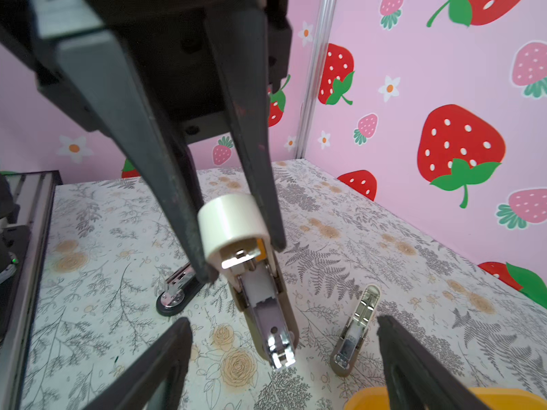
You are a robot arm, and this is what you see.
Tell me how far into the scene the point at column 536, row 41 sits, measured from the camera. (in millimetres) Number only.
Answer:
383
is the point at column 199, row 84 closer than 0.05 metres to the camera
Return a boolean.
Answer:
false
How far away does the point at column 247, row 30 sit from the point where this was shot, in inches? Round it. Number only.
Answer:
3
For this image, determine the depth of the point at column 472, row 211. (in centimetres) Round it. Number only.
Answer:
50
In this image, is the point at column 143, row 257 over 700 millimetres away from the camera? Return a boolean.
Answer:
false
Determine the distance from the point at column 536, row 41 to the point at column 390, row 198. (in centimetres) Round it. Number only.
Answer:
40
